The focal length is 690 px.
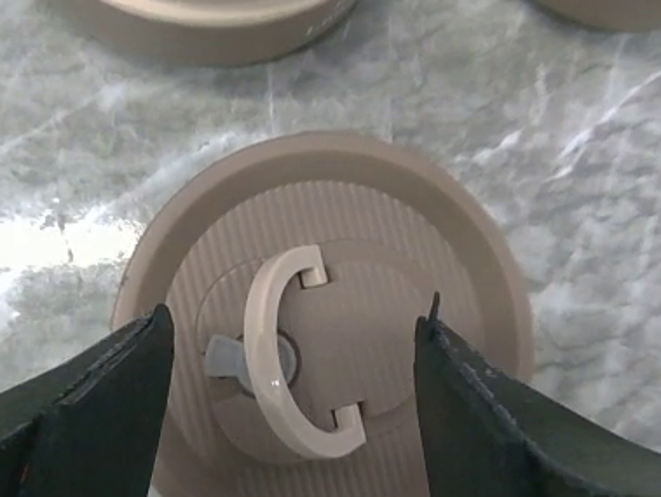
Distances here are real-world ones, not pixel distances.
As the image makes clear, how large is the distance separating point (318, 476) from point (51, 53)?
13.8cm

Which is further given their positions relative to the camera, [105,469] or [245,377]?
[245,377]

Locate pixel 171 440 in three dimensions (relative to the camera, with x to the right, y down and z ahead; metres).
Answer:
(-0.039, 0.047, 0.167)

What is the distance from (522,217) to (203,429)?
11.8 cm

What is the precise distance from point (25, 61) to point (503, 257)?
14.4 cm

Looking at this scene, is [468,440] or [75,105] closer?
[468,440]

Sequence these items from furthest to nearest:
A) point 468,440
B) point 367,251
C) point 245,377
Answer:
point 367,251, point 245,377, point 468,440

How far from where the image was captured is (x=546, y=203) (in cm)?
22.0

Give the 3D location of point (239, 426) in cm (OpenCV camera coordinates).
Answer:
(-2.3, 4.5, 17.2)

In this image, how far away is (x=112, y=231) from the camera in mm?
190

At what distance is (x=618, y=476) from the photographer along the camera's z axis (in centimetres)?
6.7

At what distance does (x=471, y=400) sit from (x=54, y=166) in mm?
141

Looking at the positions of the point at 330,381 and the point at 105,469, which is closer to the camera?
the point at 105,469

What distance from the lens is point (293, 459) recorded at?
0.174 m

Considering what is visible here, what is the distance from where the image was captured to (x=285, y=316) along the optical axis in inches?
6.98

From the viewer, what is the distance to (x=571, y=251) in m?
0.220

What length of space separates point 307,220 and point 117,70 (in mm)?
71

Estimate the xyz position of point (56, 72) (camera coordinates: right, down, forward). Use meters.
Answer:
(-0.078, -0.050, 0.191)

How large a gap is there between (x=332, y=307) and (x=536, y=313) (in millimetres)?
72

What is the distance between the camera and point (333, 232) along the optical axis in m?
0.185

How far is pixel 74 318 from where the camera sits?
0.608ft

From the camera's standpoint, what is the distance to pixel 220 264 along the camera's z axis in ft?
0.583

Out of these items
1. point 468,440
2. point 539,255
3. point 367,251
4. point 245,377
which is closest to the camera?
point 468,440
